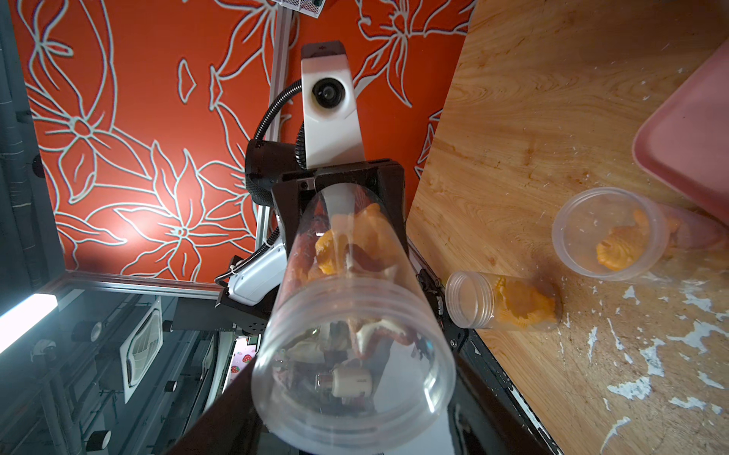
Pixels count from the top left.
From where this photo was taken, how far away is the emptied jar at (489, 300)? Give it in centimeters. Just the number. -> 28.9
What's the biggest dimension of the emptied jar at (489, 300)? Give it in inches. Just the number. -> 5.6
